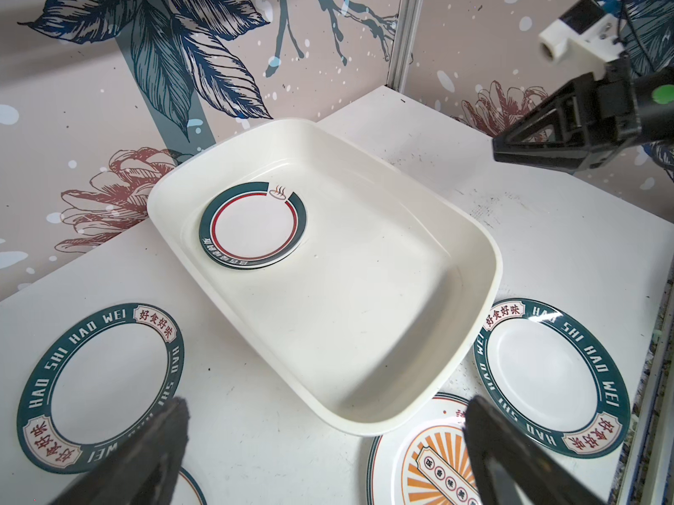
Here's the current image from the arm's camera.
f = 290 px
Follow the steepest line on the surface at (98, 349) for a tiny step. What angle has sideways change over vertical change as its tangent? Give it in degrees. 85
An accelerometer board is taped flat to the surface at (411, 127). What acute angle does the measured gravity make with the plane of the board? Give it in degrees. 90
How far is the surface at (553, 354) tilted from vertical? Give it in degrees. 86
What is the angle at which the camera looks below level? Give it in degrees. 54
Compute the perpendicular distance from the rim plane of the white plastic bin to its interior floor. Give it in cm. 8.5
